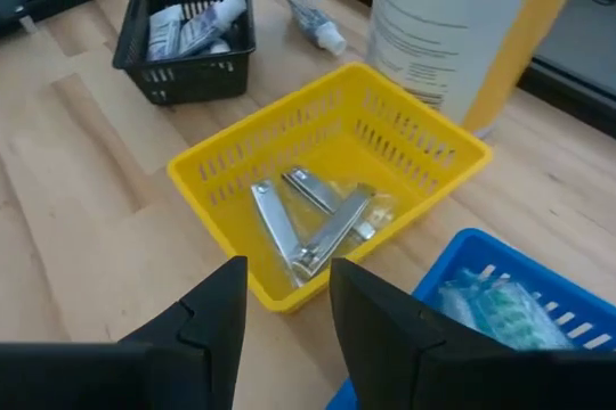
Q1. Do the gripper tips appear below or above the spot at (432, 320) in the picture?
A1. Above

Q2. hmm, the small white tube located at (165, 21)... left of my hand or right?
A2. Left

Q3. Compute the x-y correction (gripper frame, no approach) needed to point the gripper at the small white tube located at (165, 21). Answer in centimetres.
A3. Left by 10.1 centimetres; up by 9.9 centimetres

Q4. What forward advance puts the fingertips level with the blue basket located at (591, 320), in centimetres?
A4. 3.6 centimetres

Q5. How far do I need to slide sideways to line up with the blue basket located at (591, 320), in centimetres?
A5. Right by 13.3 centimetres

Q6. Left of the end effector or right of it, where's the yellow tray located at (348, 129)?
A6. Right

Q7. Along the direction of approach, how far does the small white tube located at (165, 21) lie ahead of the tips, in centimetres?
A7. 29.4 centimetres

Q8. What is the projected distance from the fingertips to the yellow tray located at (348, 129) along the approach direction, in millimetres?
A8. 193 millimetres

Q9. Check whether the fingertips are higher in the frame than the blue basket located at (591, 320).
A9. Yes

